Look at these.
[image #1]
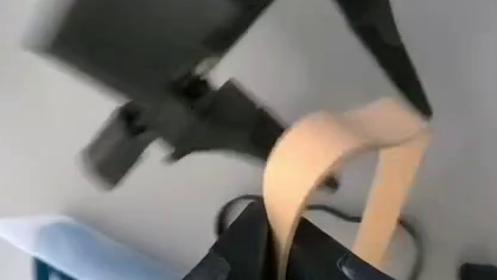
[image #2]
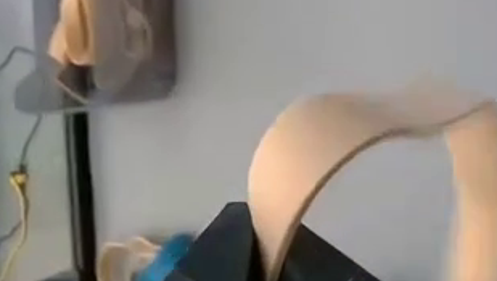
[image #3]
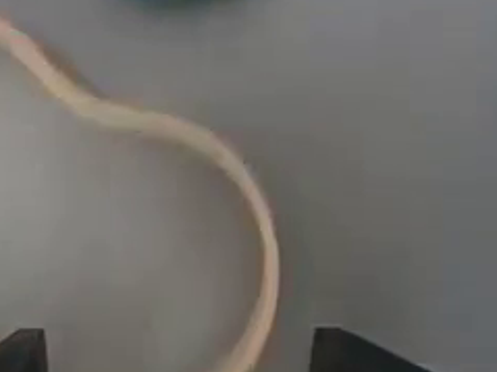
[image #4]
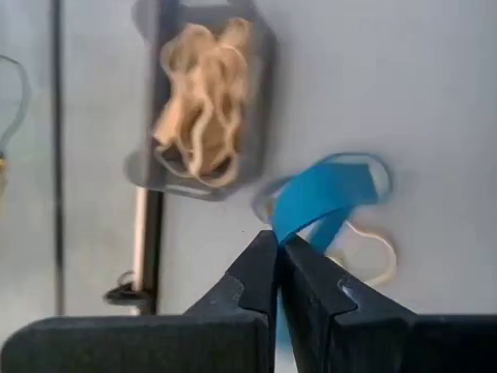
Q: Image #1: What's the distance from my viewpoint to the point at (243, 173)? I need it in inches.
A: That's 11.4 inches.
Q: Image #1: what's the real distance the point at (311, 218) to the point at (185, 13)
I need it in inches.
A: 8.5 inches
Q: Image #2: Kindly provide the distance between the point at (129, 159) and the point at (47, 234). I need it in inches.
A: Roughly 77.4 inches.
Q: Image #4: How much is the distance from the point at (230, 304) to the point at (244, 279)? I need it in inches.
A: It's about 0.4 inches.
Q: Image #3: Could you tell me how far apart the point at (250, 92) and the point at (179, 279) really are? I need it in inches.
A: I get 1.3 inches.
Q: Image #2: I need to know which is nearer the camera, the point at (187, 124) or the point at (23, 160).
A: It's the point at (187, 124).
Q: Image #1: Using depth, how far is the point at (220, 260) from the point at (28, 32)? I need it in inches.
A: It's about 14.7 inches.
